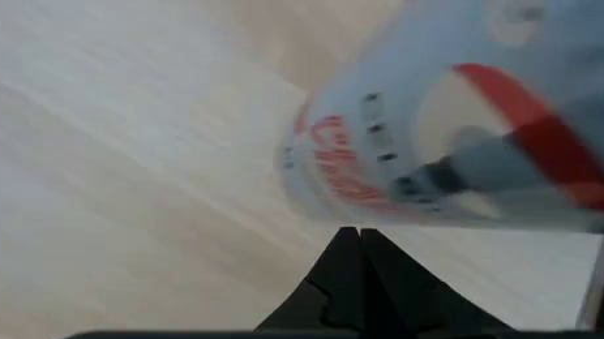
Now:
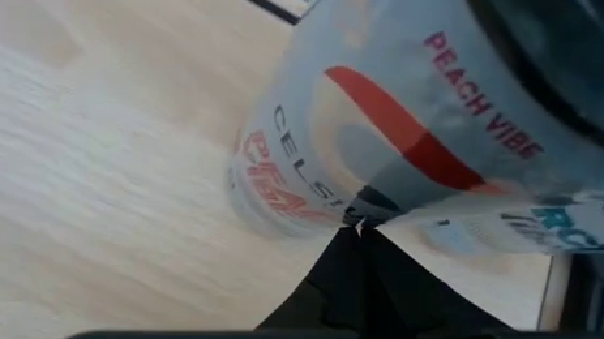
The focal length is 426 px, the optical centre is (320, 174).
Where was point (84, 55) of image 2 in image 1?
out of view
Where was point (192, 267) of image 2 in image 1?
[259, 196]
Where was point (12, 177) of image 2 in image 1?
[93, 95]
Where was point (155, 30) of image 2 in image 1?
out of view
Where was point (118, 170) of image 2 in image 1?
[191, 95]
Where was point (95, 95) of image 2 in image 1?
[172, 20]
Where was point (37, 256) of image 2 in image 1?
[114, 173]
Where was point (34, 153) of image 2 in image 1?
[113, 73]
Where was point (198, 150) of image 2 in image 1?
[269, 82]
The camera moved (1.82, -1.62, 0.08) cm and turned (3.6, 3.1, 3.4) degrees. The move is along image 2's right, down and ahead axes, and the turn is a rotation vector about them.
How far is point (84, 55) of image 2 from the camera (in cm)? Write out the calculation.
Match in image 1: out of view, so can't triangulate
Depth ≈ 17.4 cm
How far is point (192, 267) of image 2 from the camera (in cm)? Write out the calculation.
Match in image 1: (259, 196)
Lens distortion: small
With the camera's turn undone = (259, 196) rotated by (-3.6, -3.1, -3.4) degrees = (237, 228)
Disparity in x = 237 − 192 = 45 px
Pixels from centre = 237 − 320 = -83 px
Depth = (focal length × move right − pixels from centre × move ahead) / disparity = (426 × 1.82 − (-83) × 0.08) / 45 = (775.32 − (-6.64)) / 45 = 781.96 / 45 = 17.4 cm
